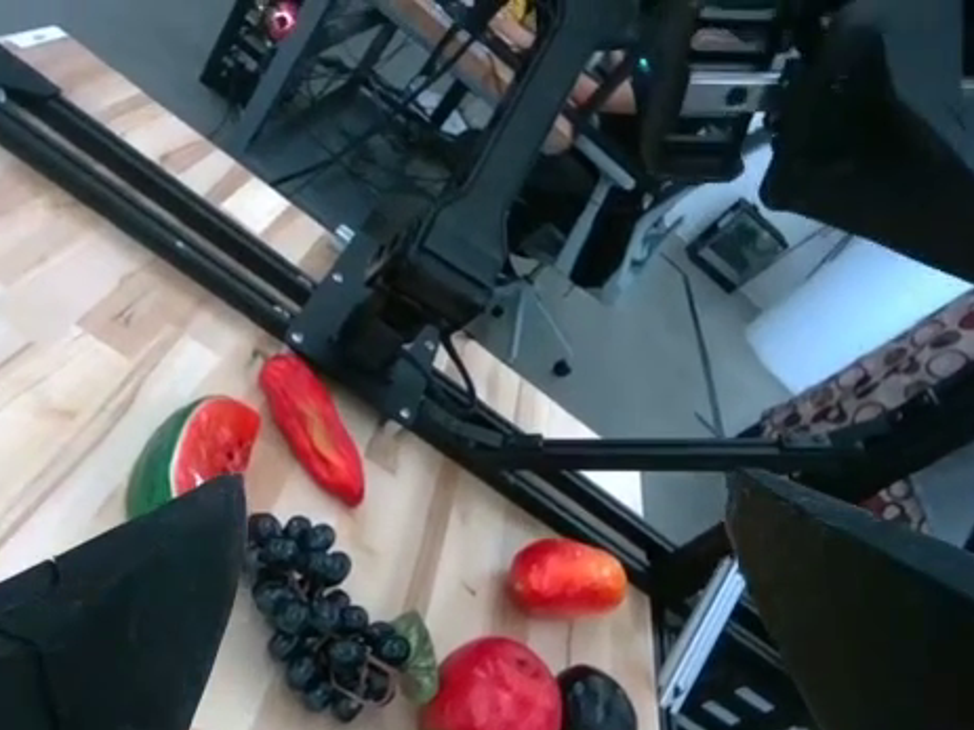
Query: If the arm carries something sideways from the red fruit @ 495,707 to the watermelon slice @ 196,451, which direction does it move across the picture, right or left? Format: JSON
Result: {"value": "left"}
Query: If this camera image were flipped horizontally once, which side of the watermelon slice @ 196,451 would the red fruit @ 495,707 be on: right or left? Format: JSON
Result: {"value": "left"}
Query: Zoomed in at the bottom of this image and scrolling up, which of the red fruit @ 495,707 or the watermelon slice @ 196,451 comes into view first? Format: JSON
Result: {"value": "the red fruit"}
